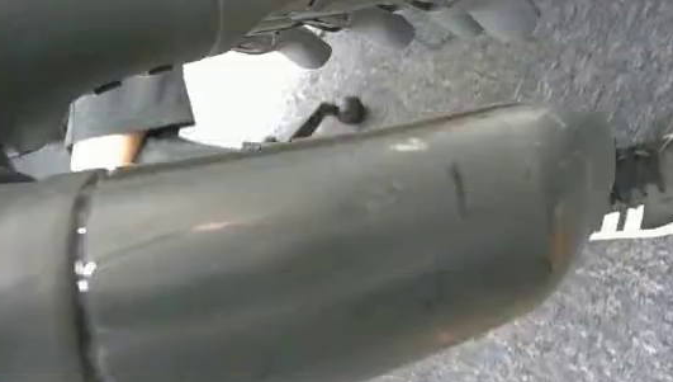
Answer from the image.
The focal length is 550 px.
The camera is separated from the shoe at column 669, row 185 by 50.3 cm.
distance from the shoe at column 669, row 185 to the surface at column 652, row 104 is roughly 11.7 cm
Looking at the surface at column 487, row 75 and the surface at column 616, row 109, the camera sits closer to the surface at column 616, row 109.
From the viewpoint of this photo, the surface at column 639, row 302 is 54.3 cm away.
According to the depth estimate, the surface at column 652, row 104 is 57.0 cm from the camera.
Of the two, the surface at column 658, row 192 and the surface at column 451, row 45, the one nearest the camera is the surface at column 658, row 192.
